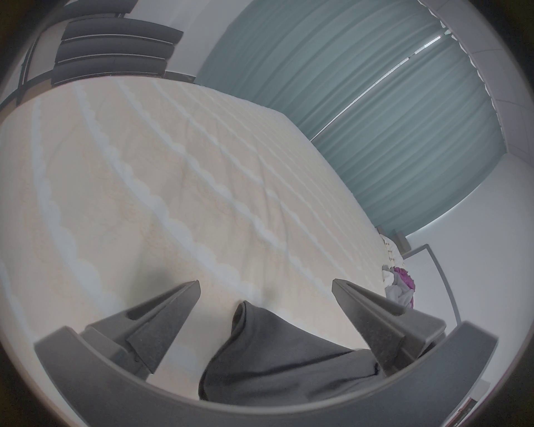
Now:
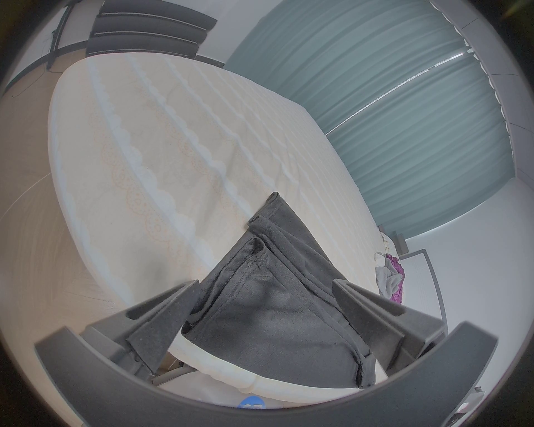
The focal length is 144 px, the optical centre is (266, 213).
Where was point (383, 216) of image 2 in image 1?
[381, 217]
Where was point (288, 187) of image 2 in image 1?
[268, 263]
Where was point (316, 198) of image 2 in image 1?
[313, 250]
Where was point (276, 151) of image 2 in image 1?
[243, 196]
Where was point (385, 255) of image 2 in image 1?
[392, 270]
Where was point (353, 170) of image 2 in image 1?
[344, 174]
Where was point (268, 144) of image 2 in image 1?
[229, 189]
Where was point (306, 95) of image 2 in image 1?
[284, 100]
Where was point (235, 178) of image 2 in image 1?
hidden
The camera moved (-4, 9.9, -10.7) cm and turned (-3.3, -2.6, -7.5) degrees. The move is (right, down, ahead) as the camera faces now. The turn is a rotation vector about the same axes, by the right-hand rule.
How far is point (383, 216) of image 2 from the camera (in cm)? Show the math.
Same point in image 1: (381, 217)
Lens distortion: too large to triangulate
Depth by eye ≈ 141.4 cm
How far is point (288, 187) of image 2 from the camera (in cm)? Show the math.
Same point in image 1: (268, 263)
Lens distortion: small
Corrected for the turn = (268, 263) rotated by (3.3, 2.6, 7.5) degrees = (269, 254)
Parallax in y = 254 − 187 = 67 px
Pixels from centre = 254 − 213 = 41 px
Depth = (focal length × move down − pixels from centre × move ahead) / parallax = (144 × 9.9 − 41 × (-10.7)) / 67 = (1425.6 − (-438.7)) / 67 = 1864.3 / 67 = 27.8 cm
